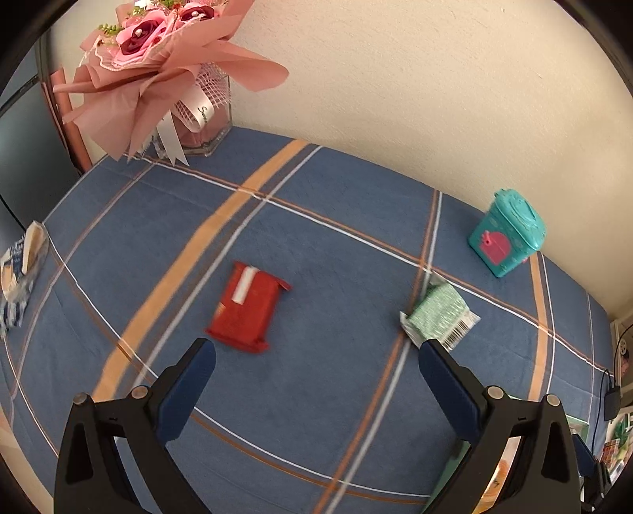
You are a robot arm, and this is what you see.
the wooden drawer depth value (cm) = No wooden drawer in this image.
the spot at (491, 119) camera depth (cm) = 22.6
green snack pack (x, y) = (439, 316)
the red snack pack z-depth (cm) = 18.7
